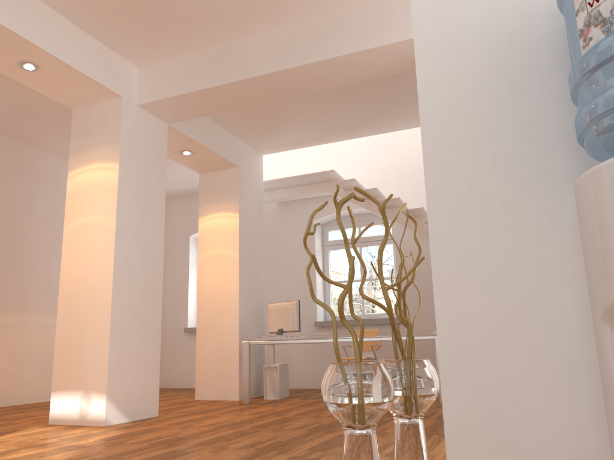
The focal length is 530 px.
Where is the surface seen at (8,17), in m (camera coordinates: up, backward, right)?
(1.60, -4.00, -2.25)

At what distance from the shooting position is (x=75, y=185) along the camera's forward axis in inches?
201

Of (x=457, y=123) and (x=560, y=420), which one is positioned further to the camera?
(x=457, y=123)

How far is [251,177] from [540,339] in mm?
6348

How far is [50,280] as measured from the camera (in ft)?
23.9

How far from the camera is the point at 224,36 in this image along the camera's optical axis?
4857 mm

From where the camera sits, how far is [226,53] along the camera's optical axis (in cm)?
496

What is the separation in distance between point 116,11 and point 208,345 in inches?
159

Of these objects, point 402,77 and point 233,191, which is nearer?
point 402,77

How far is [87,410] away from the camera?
4.54 m

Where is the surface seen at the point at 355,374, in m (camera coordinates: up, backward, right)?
(-0.38, -1.41, 0.13)

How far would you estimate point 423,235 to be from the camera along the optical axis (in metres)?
7.44

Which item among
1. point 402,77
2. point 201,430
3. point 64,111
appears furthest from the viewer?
point 64,111

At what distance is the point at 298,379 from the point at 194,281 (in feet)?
8.79

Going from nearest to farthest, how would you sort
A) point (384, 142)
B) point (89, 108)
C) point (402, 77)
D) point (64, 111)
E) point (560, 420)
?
point (560, 420) < point (89, 108) < point (402, 77) < point (64, 111) < point (384, 142)

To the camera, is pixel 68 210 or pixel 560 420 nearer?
pixel 560 420

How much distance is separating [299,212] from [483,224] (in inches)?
293

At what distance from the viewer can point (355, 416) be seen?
1.40m

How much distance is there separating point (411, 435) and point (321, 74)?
3773 millimetres

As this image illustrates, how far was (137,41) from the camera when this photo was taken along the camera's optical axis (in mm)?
4894

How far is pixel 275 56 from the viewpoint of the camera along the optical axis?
4738mm

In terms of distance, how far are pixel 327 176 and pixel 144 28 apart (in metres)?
3.58

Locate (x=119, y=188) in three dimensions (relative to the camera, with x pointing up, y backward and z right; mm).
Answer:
(385, -4907, -1735)
